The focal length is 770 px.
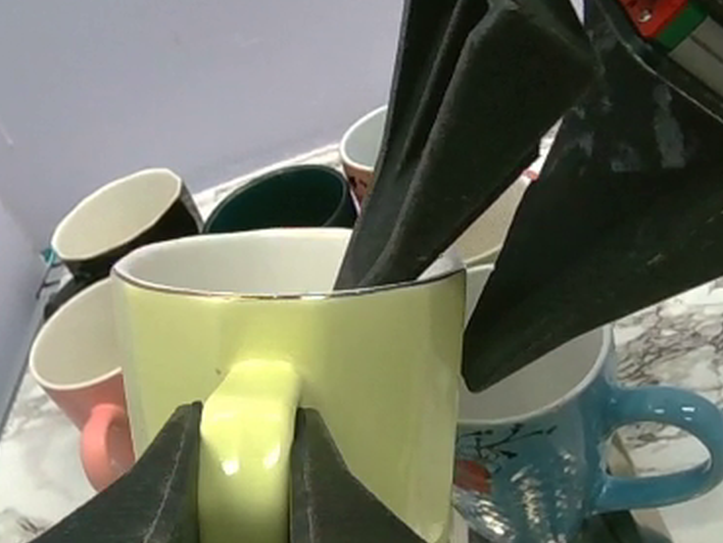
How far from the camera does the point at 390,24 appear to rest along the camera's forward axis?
0.630m

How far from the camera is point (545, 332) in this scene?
17.3cm

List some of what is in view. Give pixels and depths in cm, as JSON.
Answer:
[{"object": "wall", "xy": [290, 46], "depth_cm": 63.2}, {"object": "mug", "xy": [320, 340], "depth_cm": 14.9}]

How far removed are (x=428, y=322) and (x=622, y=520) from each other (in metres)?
0.201

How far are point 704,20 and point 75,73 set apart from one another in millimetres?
595

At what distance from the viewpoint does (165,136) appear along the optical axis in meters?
0.667

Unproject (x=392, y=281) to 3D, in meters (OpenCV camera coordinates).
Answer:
(0.006, 0.002, 0.158)

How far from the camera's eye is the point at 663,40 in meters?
0.127

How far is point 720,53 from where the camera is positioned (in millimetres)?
129

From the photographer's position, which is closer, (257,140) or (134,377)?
(134,377)

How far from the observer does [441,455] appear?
0.588 ft

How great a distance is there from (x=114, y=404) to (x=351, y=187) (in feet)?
0.561

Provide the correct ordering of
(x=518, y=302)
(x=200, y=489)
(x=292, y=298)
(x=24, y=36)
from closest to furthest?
(x=200, y=489) → (x=292, y=298) → (x=518, y=302) → (x=24, y=36)

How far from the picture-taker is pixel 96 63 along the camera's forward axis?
626 millimetres

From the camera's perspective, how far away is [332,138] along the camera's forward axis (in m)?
0.680

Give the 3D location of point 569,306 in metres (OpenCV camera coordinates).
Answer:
(0.044, 0.008, 0.169)

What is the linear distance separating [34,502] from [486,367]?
356 mm

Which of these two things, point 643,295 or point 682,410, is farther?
point 682,410
